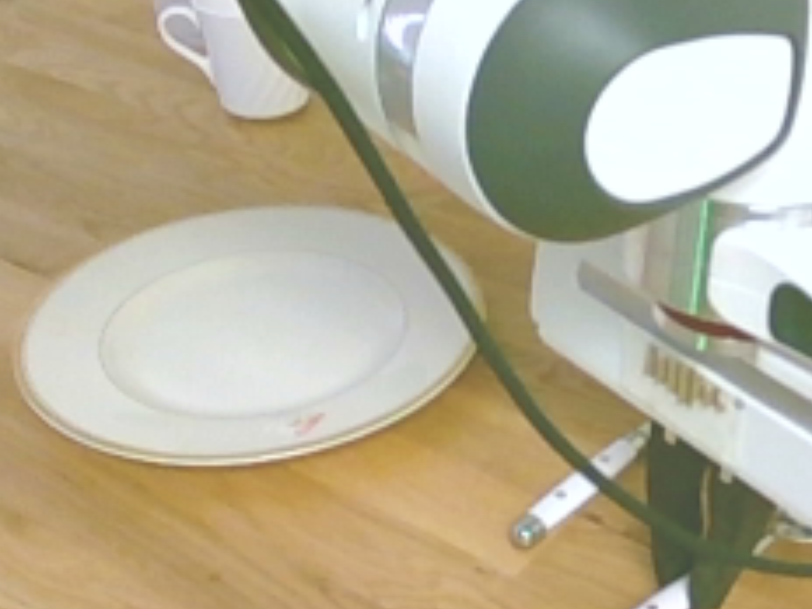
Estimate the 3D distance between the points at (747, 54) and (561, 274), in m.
0.205
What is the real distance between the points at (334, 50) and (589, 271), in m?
0.172
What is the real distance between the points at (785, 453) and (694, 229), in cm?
9.5
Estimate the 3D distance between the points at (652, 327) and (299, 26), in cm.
18.0
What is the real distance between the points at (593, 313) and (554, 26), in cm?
22.0
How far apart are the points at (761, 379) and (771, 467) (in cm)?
3.4
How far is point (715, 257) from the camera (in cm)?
45.3
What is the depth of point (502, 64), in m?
0.347
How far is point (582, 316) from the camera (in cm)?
56.3
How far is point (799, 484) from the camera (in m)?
0.500
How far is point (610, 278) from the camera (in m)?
0.543
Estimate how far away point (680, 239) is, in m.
0.458
